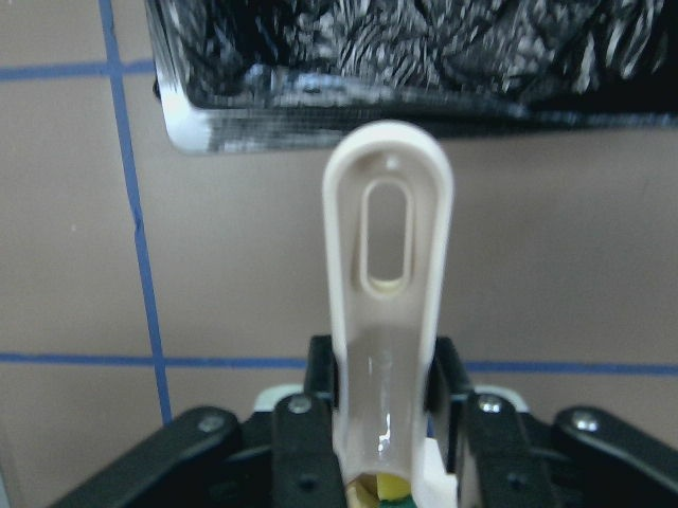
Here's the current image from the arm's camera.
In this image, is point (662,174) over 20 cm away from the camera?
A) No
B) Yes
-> B
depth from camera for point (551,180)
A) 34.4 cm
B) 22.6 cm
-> A
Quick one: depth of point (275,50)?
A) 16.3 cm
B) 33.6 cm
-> B
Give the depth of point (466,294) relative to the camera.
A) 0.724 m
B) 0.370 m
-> B
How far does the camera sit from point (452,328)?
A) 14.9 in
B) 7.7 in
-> A
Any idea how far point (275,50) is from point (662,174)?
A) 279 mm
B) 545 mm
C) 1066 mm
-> A
